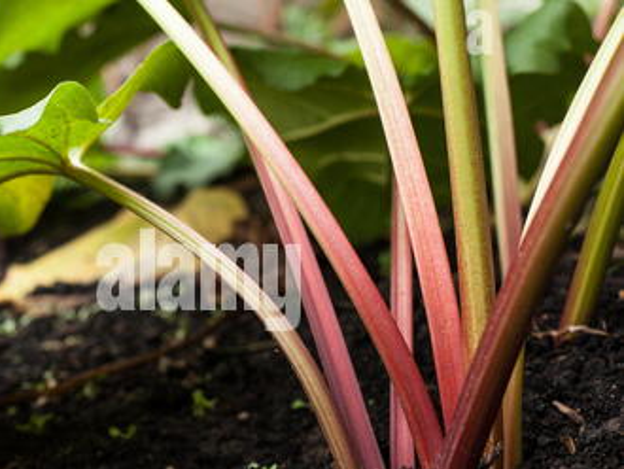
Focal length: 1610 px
the pink rhubarb stalk @ column 405, row 328 observed depth: 73.1 cm
